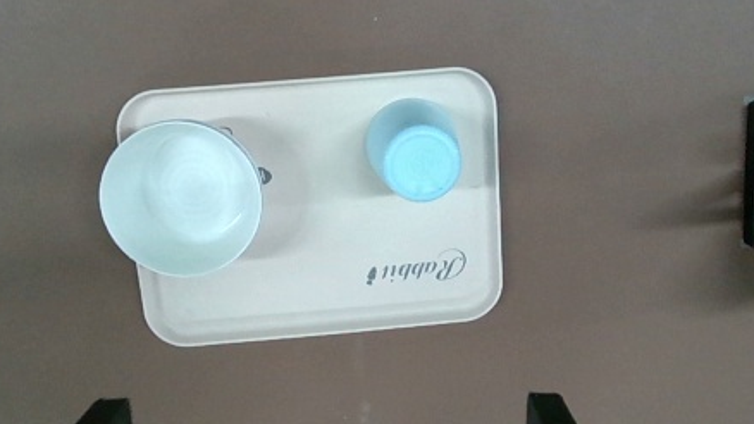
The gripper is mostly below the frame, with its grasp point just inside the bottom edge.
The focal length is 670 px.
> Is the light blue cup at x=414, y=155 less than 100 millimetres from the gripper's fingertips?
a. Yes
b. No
b
